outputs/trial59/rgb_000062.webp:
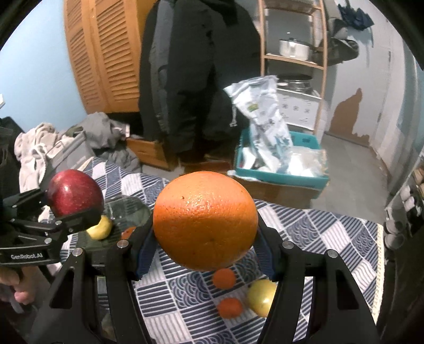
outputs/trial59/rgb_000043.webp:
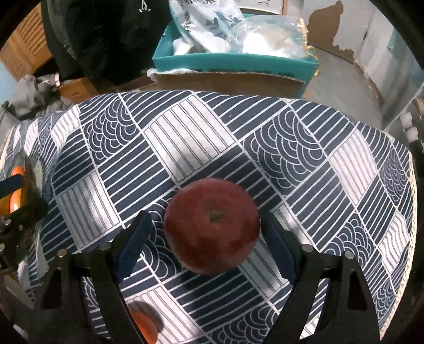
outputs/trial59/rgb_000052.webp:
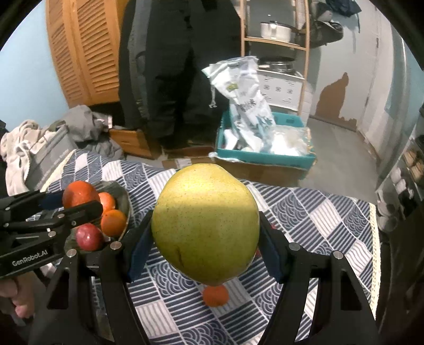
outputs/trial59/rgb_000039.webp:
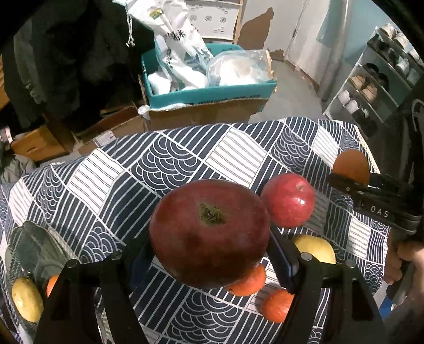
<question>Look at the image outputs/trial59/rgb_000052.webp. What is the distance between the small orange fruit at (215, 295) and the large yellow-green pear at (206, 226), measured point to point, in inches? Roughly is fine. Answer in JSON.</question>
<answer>{"estimate_in": 9}</answer>
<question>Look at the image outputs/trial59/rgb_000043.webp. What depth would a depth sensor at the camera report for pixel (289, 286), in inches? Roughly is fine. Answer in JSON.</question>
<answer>{"estimate_in": 5}</answer>
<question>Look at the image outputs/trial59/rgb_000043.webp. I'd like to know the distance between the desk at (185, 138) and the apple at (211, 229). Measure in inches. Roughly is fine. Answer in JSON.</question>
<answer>{"estimate_in": 4}</answer>
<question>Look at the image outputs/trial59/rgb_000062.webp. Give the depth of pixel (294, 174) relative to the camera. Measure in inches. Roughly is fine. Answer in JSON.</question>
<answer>{"estimate_in": 20}</answer>
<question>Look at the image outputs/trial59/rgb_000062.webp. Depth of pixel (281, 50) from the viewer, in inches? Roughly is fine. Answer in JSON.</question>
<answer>{"estimate_in": 22}</answer>
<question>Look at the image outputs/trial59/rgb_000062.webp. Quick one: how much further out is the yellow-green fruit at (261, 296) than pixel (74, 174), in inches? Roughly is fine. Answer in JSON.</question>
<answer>{"estimate_in": 3}</answer>
